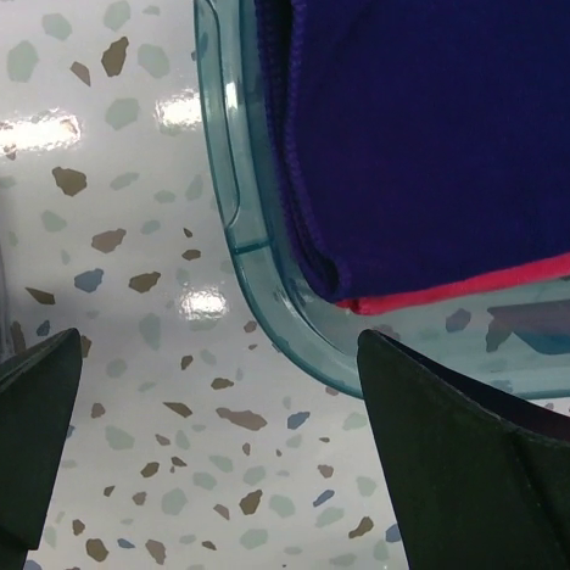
Query: gripper has to go left to reach the purple towel seen at (x=432, y=121)? True or false?
Result: false
Query: Left of the end effector or right of it, where's the hot pink towel seen at (x=506, y=284)? Tell me briefly.
Result: Easy: right.
Query: Distance, please: fingertips to the teal tray seen at (x=232, y=205). Tell me briefly.
Result: Distance is 5.8 cm.
